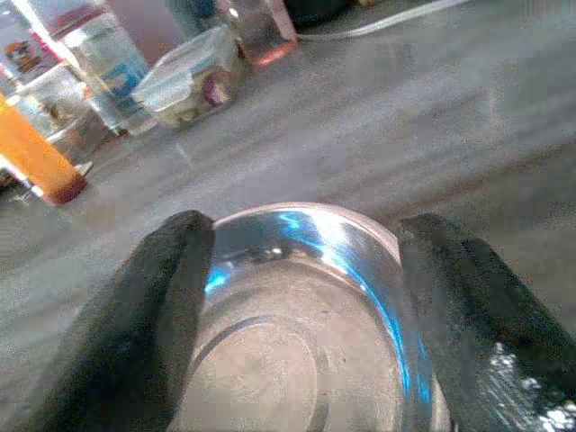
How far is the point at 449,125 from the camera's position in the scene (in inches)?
7.00

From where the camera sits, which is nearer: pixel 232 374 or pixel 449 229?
pixel 449 229

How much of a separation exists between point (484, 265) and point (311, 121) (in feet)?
0.65

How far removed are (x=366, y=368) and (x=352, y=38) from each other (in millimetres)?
300

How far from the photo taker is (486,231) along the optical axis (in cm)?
11.8

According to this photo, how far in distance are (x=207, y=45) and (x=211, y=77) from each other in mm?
30

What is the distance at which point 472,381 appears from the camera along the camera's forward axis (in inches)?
2.47

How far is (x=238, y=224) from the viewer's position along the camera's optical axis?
0.566 feet

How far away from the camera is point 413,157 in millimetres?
171

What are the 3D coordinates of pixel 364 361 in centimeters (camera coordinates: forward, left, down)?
(12.9, -2.7, 5.3)

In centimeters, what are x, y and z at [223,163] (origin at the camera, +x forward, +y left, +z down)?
(27.0, 4.7, -3.6)

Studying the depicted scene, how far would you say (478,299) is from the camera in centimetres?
6.3

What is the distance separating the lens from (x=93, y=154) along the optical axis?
44.4 cm

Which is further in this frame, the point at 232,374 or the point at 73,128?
the point at 73,128

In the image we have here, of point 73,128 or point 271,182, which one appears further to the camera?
point 73,128

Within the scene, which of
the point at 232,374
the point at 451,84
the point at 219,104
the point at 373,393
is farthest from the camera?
the point at 219,104

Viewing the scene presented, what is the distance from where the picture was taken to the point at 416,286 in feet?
0.28

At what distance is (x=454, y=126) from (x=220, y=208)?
0.13 m

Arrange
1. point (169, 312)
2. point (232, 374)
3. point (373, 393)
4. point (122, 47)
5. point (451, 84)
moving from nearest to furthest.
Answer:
point (169, 312) < point (373, 393) < point (232, 374) < point (451, 84) < point (122, 47)

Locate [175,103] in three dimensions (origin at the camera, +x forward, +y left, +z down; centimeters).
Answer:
(36.1, 11.1, -10.8)

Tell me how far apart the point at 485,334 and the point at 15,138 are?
440mm

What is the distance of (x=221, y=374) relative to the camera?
150 millimetres

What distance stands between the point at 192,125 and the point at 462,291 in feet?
1.05
